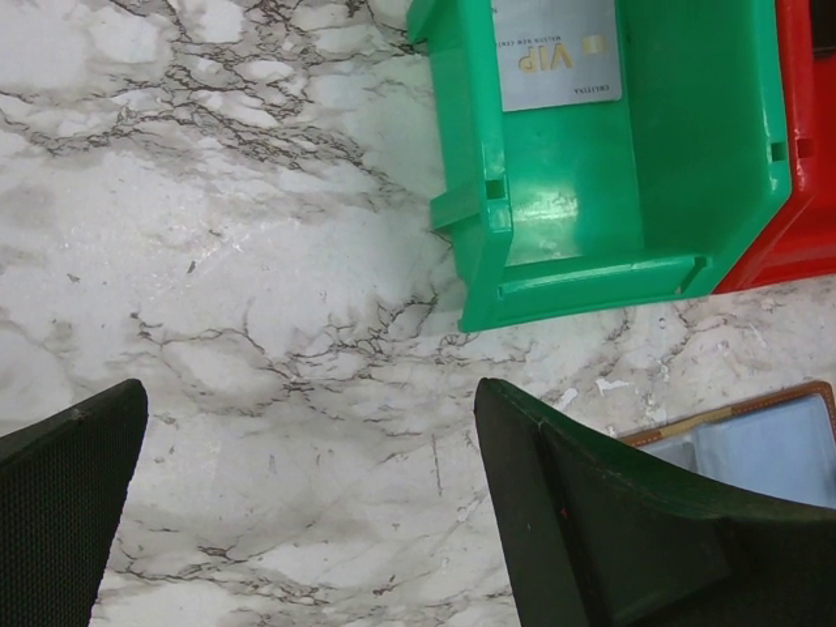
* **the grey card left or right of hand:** right
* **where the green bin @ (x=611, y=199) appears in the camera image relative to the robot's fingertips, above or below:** above
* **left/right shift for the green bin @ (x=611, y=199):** right 14.7 centimeters
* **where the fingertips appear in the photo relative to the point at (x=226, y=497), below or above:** above
